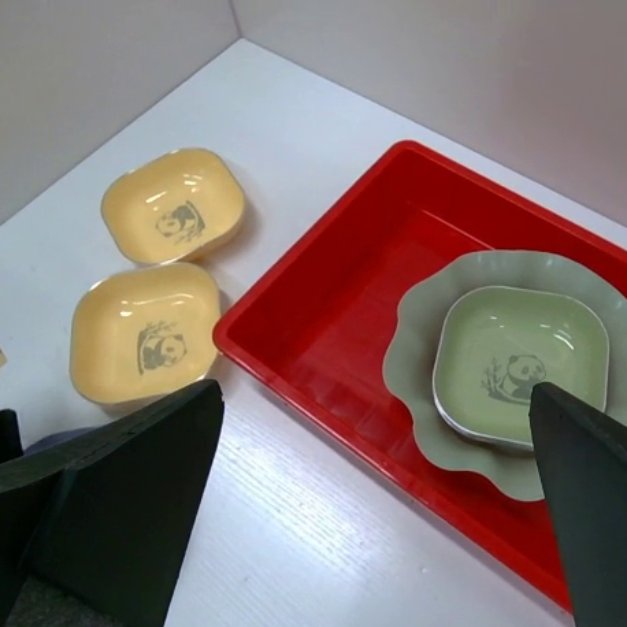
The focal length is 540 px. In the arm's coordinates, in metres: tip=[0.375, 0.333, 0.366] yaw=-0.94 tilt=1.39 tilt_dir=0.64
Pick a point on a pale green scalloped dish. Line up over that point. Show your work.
Pale green scalloped dish: pixel (416, 342)
Spot straight below the gripper: (404, 550)
Offset right in the picture ≈ 0.013 m
Offset up in the picture ≈ 0.162 m
Picture right, in the arm's axes = (cos(yaw), sin(yaw)) = (cos(-0.94), sin(-0.94)) = (0.590, -0.808)
Picture up, in the arm's axes = (-sin(yaw), cos(yaw)) = (0.808, 0.590)
Move = offset right * picture right + offset up * picture up = 0.013 * (0.590, -0.808) + 0.162 * (0.808, 0.590) = (0.139, 0.085) m
Goal = tip + move = (0.375, 0.333) + (0.139, 0.085) = (0.514, 0.418) m
Length of the move = sqrt(0.139^2 + 0.085^2) = 0.163 m
Lined up already (within 0.02 m)? 0.163 >= 0.02, so no
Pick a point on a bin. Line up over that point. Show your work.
Bin: pixel (314, 295)
Spot straight below the gripper: (404, 550)
Offset right in the picture ≈ -0.089 m
Offset up in the picture ≈ 0.232 m
Picture right, in the arm's axes = (cos(yaw), sin(yaw)) = (cos(-0.94), sin(-0.94)) = (0.590, -0.808)
Picture up, in the arm's axes = (-sin(yaw), cos(yaw)) = (0.808, 0.590)
Move = offset right * picture right + offset up * picture up = -0.089 * (0.590, -0.808) + 0.232 * (0.808, 0.590) = (0.135, 0.209) m
Goal = tip + move = (0.375, 0.333) + (0.135, 0.209) = (0.510, 0.542) m
Length of the move = sqrt(0.135^2 + 0.209^2) = 0.249 m
Lined up already (within 0.02 m)? 0.249 >= 0.02, so no
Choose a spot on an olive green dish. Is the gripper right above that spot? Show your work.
Olive green dish: pixel (519, 363)
Spot straight below the gripper: (404, 550)
Offset right in the picture ≈ 0.106 m
Offset up in the picture ≈ 0.157 m
Picture right, in the arm's axes = (cos(yaw), sin(yaw)) = (cos(-0.94), sin(-0.94)) = (0.590, -0.808)
Picture up, in the arm's axes = (-sin(yaw), cos(yaw)) = (0.808, 0.590)
Move = offset right * picture right + offset up * picture up = 0.106 * (0.590, -0.808) + 0.157 * (0.808, 0.590) = (0.189, 0.007) m
Goal = tip + move = (0.375, 0.333) + (0.189, 0.007) = (0.564, 0.340) m
Length of the move = sqrt(0.189^2 + 0.007^2) = 0.189 m
Lined up (within 0.02 m)? 0.189 >= 0.02, so no
